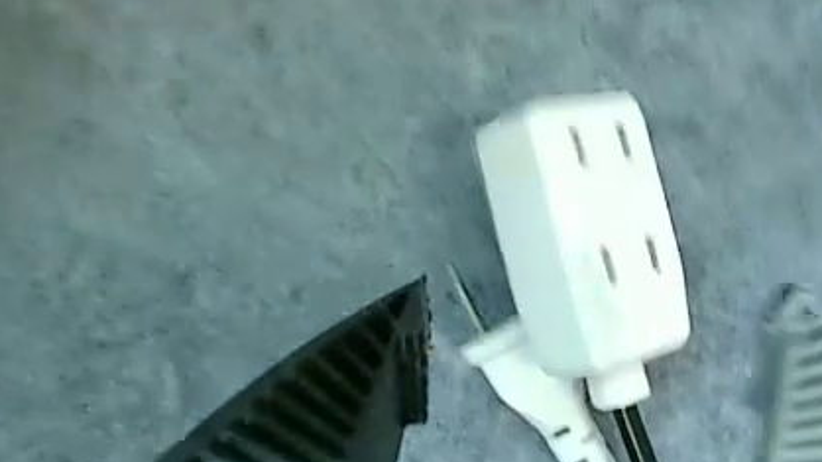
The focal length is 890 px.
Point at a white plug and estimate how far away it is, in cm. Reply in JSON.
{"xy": [583, 227], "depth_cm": 15.1}
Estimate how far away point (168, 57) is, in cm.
19.2
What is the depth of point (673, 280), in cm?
15.4
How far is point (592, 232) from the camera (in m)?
0.151
